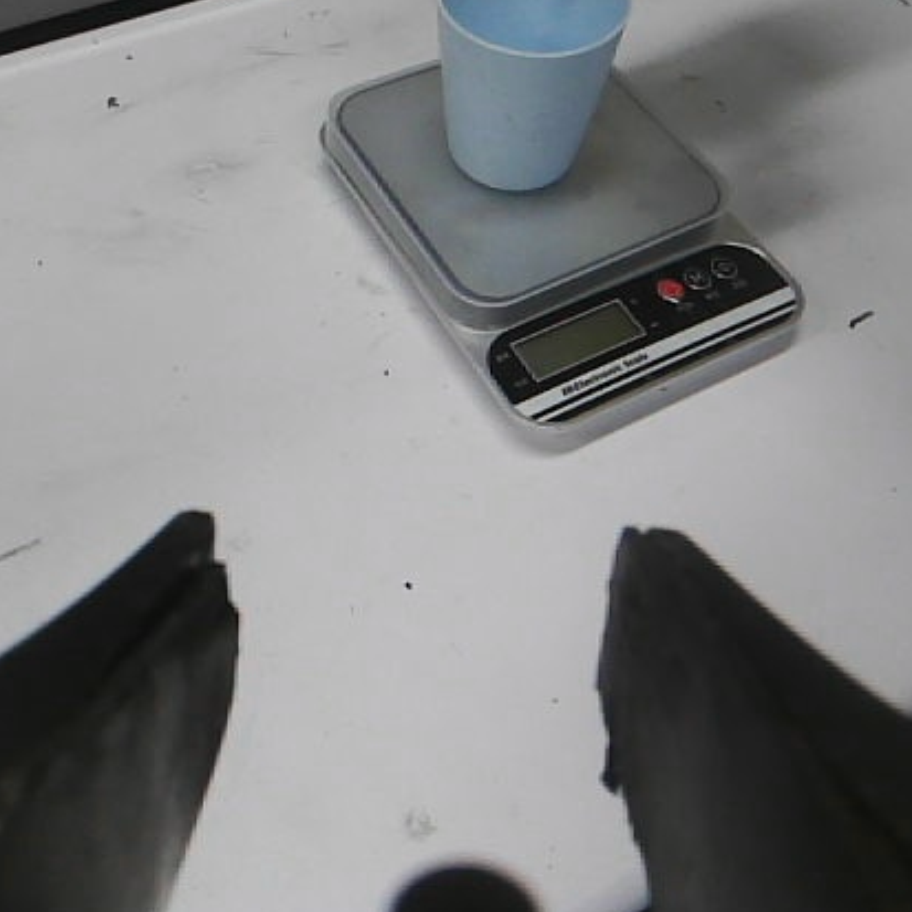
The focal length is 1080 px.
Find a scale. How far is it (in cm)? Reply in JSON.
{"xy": [601, 294], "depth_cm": 45.6}
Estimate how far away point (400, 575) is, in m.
0.397
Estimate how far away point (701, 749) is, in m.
0.094
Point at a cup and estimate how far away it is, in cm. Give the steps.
Position in the image: (533, 7)
Edges: (442, 64), (610, 64)
Size in the image = 610 - 442 = 168 px
True size ≈ 6.5 cm
Depth = focal length · true size / size in the image = 1080 · 6.5 / 168 = 41.8 cm
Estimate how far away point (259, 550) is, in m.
0.401
